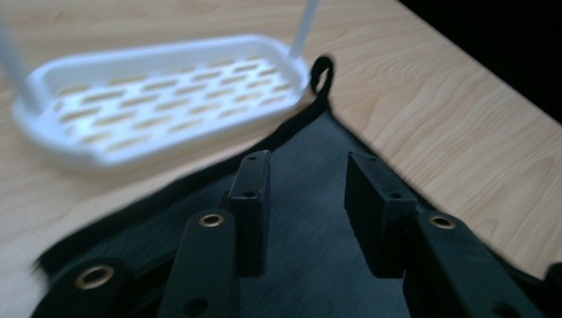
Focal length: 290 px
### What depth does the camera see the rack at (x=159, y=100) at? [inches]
Roughly 6.7 inches

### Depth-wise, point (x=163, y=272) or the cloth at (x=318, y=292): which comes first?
Point (x=163, y=272)

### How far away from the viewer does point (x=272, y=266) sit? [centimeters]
Roughly 13.6 centimeters

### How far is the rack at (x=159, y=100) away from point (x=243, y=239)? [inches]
Roughly 5.0 inches

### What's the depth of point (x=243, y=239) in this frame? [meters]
Roughly 0.074 meters

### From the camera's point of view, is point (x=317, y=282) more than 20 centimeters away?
Nope

